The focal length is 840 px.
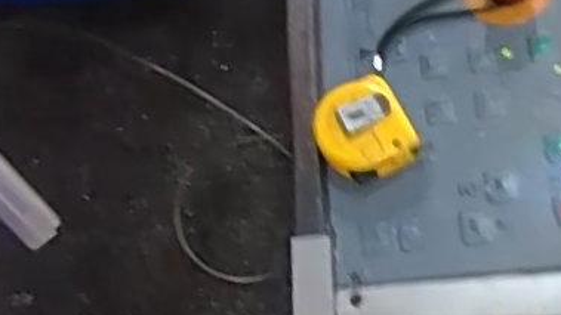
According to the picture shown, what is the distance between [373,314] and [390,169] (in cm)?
10.1

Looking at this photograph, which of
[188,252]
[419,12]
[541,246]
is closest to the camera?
[541,246]

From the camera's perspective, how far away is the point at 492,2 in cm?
64.6

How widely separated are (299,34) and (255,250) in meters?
0.919

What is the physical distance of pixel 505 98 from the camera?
616 mm

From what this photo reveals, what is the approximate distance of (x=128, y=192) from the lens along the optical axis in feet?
5.167

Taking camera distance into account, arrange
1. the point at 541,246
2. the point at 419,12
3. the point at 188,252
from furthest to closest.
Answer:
the point at 188,252 > the point at 419,12 > the point at 541,246

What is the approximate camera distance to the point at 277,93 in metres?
1.615

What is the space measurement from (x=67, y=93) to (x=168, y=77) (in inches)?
7.87

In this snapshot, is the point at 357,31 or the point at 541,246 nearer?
the point at 541,246

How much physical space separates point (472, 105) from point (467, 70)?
29mm

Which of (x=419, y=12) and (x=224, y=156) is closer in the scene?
(x=419, y=12)

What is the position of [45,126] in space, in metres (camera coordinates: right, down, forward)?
(-0.452, -0.059, 1.576)

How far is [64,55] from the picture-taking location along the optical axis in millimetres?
1623

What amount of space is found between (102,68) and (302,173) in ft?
3.569

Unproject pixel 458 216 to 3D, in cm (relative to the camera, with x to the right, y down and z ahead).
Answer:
(12.2, 4.1, 58.9)

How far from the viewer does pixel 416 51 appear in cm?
64.0

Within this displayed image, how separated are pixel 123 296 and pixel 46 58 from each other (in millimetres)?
493

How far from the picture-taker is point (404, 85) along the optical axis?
634 mm

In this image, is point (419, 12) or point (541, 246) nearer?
point (541, 246)

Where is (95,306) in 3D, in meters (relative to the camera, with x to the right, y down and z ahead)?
(-0.336, 0.272, 1.505)

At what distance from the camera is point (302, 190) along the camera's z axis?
63.3 centimetres

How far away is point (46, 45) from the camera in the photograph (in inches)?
63.83
